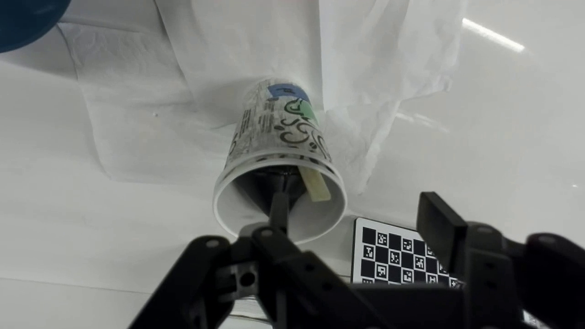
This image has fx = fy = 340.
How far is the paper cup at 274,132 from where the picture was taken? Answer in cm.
Somewhere near 22 cm.

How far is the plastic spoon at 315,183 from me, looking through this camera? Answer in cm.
Roughly 19 cm from the viewpoint.

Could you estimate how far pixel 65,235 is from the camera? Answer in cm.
Roughly 44 cm from the viewpoint.

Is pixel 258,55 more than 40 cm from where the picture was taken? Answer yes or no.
no

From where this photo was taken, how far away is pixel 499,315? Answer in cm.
Looks like 7 cm.

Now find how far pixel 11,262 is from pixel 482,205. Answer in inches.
Looks like 26 in.

